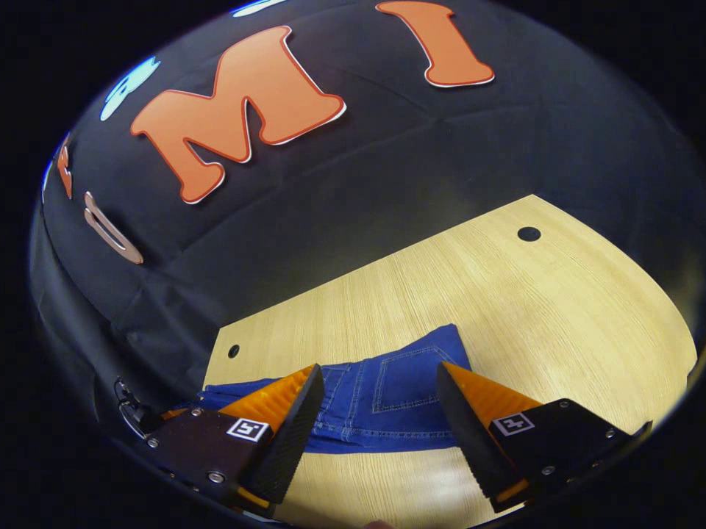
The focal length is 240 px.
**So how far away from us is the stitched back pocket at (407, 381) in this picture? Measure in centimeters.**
Roughly 26.8 centimeters.

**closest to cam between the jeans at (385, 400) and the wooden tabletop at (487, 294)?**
I'd say the jeans.

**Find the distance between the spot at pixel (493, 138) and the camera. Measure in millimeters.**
Close to 339 millimeters.

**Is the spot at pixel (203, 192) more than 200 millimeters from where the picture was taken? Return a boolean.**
True

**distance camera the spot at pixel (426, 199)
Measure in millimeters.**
It's 439 millimeters away.

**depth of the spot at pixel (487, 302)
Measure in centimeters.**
33.1 centimeters.

